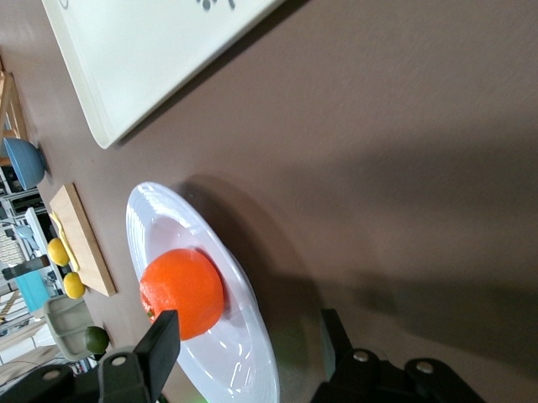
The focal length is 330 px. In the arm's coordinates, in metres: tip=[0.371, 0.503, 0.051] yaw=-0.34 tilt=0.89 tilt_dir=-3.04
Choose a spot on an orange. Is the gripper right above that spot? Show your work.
Orange: at (181, 291)
Where the gripper would land: (316, 276)
Gap right in the image: about -0.090 m
Gap up in the image: about -0.042 m
Image right, in the arm's axes = (cos(yaw), sin(yaw)) = (cos(-0.34), sin(-0.34)) = (0.943, -0.333)
Image up, in the arm's axes = (-sin(yaw), cos(yaw)) = (0.333, 0.943)
Move = gap right * image right + gap up * image up = -0.090 * (0.943, -0.333) + (-0.042) * (0.333, 0.943) = (-0.099, -0.010) m
Goal = tip + move = (0.371, 0.503) + (-0.099, -0.010) = (0.272, 0.493) m
Length of the move = sqrt((-0.099)^2 + (-0.010)^2) = 0.100 m
Lined up (within 0.02 m)? 0.100 >= 0.02, so no
